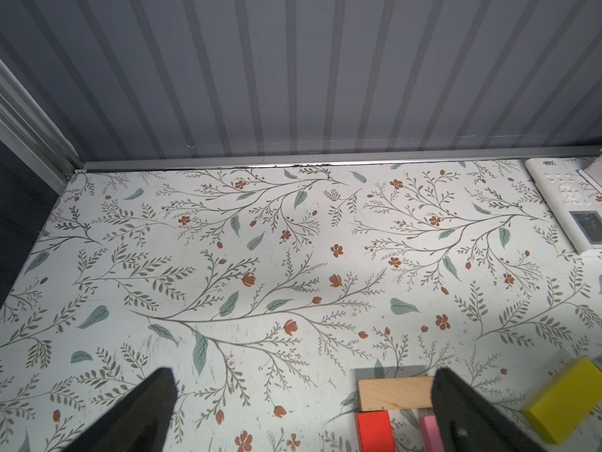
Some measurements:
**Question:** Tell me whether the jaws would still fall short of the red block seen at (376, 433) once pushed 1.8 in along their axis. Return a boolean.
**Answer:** true

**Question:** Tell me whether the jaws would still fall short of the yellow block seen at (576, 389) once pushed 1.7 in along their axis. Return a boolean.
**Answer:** true

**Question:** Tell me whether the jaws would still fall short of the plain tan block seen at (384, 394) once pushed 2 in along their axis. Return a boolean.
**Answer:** true

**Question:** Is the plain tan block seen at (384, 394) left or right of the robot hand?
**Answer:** right

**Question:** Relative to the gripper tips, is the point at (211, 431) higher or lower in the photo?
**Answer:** lower

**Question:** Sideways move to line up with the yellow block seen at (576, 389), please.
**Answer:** 26.5 cm right

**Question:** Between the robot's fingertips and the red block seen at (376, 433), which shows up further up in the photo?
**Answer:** the robot's fingertips

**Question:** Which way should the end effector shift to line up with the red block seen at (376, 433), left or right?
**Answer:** right

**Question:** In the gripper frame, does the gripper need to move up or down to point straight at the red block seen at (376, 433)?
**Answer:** down

